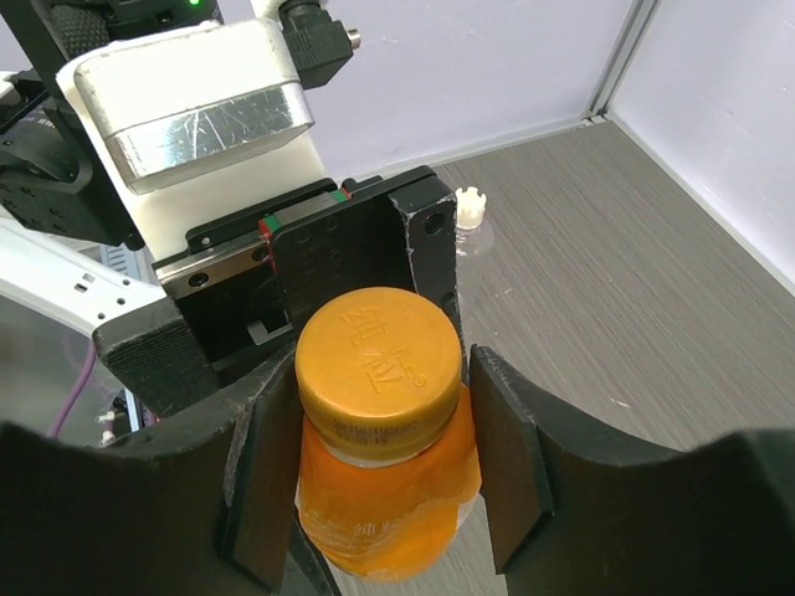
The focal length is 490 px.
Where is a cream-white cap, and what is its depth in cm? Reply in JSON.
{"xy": [470, 199], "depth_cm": 45.4}
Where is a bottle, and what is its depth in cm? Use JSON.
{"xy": [390, 471], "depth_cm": 12.2}
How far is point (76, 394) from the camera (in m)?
0.509
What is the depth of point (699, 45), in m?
0.706
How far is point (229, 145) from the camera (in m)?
0.095
